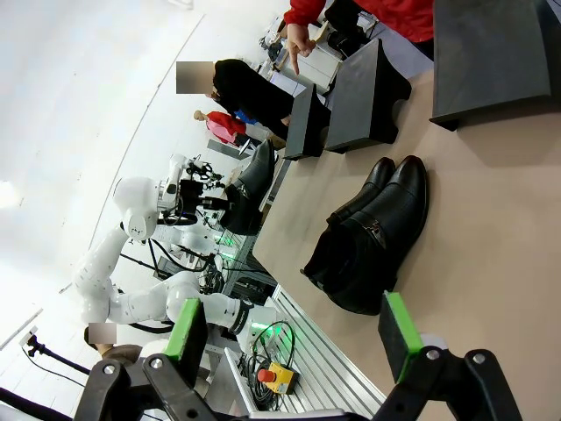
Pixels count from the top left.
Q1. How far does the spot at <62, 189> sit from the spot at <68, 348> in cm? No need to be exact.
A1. 233 cm

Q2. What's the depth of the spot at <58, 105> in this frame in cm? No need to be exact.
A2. 356 cm

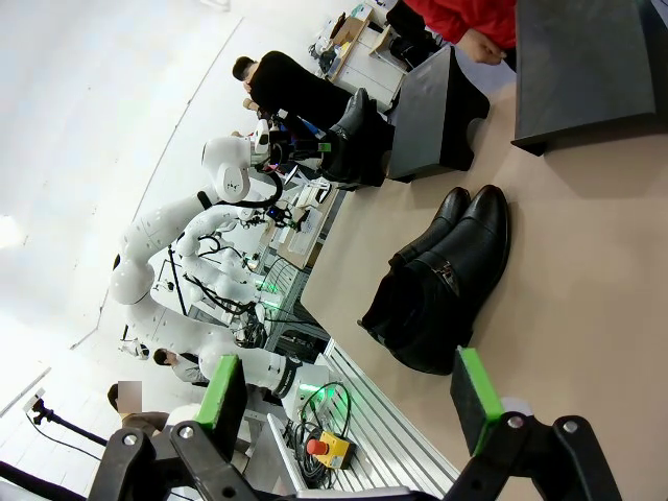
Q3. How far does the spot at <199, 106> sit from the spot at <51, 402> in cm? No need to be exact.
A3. 365 cm

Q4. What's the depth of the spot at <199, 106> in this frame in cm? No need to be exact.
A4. 411 cm

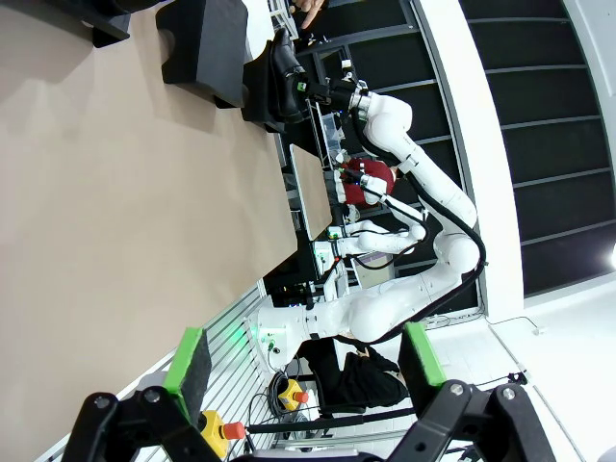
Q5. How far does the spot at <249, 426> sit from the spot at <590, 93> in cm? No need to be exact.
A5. 561 cm

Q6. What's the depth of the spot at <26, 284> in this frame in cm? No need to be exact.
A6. 23 cm

